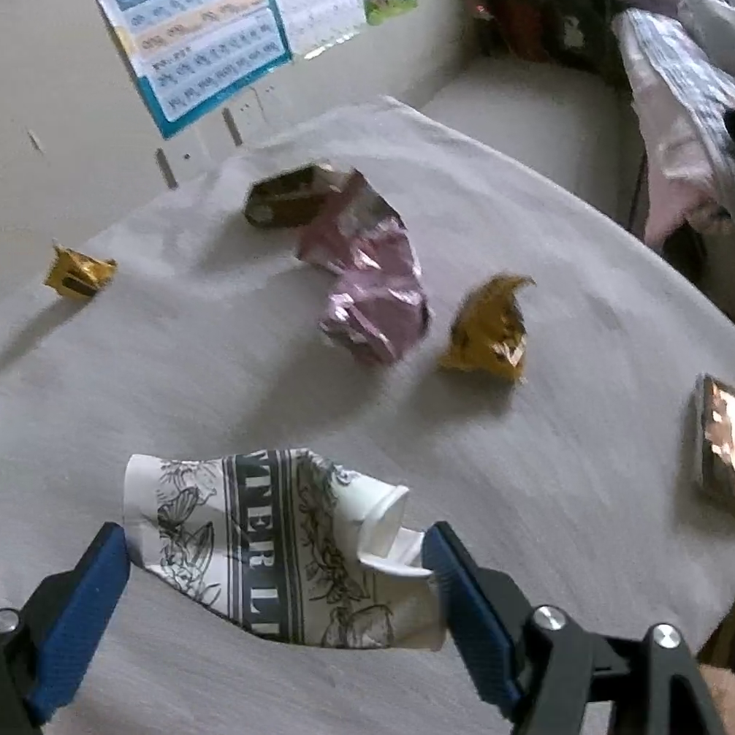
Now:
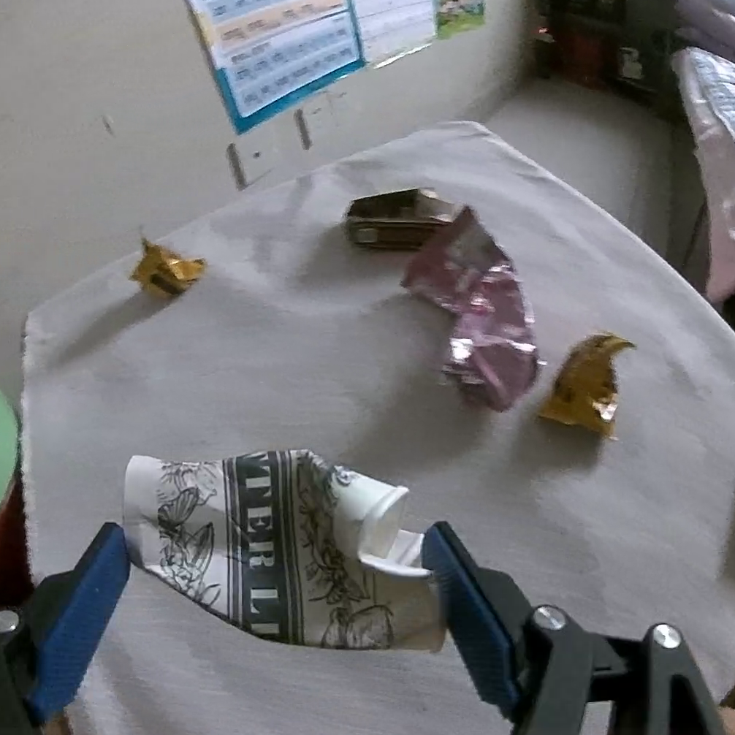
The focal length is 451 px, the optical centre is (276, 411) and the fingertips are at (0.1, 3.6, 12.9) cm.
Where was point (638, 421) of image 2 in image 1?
[552, 360]
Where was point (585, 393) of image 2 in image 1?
[483, 337]
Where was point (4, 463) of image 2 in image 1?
out of view
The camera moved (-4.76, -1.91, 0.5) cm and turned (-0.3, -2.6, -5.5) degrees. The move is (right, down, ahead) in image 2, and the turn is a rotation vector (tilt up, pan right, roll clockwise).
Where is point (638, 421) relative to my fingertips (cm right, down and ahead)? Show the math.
Same point in image 1: (552, 360)
Lens distortion: too large to triangulate
Depth ≈ 20.5 cm
Right of the camera ≈ 21.8 cm
Down from the camera ≈ 0.6 cm
Offset = (right, down, depth) - fingertips = (21.8, 0.6, 20.5) - (0.1, 3.6, 12.9) = (21.7, -3.0, 7.6) cm
Would closing now pinch that exact spot? no
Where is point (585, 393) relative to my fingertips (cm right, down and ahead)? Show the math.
Same point in image 1: (483, 337)
Lens distortion: too large to triangulate
Depth ≈ 20.1 cm
Right of the camera ≈ 16.7 cm
Down from the camera ≈ -1.0 cm
Offset = (right, down, depth) - fingertips = (16.7, -1.0, 20.1) - (0.1, 3.6, 12.9) = (16.6, -4.6, 7.2) cm
Would closing now pinch that exact spot? no
